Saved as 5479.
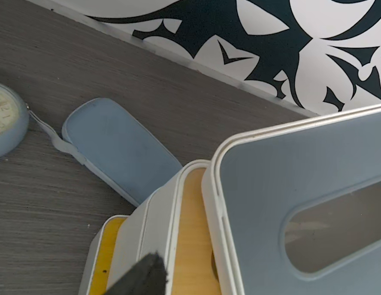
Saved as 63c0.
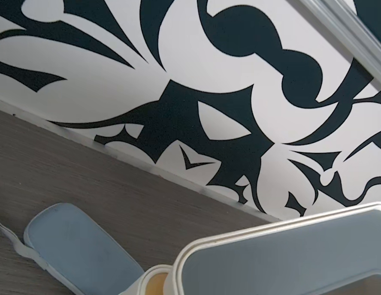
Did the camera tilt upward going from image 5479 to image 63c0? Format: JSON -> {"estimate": "yes"}
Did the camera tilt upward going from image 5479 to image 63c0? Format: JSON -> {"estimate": "yes"}
